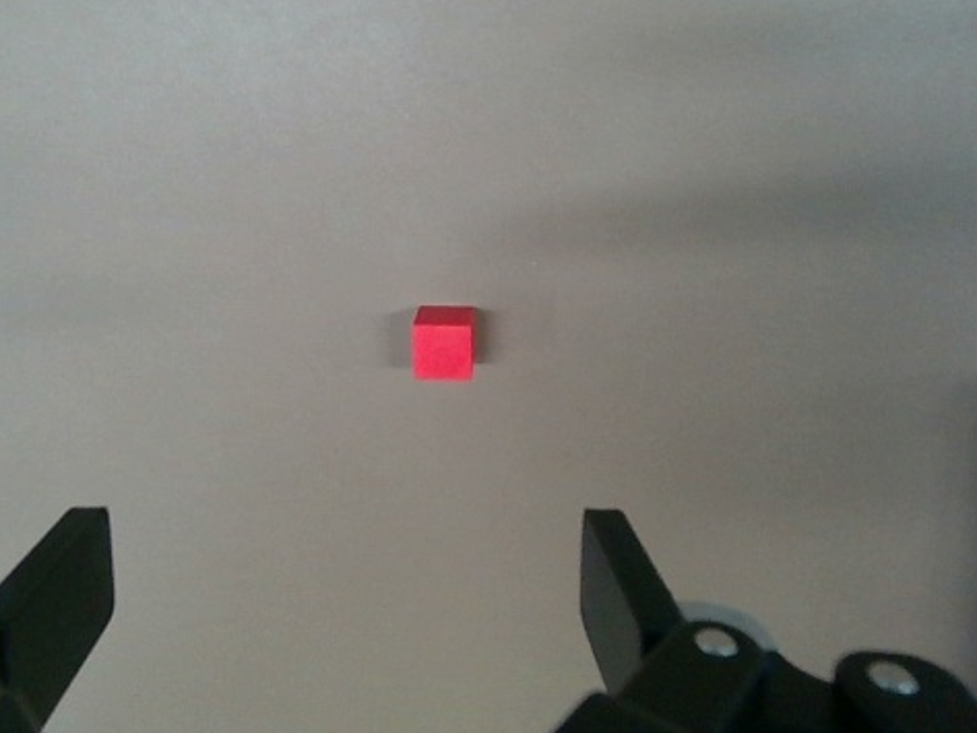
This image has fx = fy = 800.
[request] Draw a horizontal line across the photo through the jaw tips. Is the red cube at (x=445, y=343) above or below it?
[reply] above
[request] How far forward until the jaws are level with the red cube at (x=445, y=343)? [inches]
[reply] 12in
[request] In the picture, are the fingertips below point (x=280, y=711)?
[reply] no
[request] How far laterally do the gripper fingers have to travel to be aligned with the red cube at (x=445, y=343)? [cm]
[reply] 4cm right
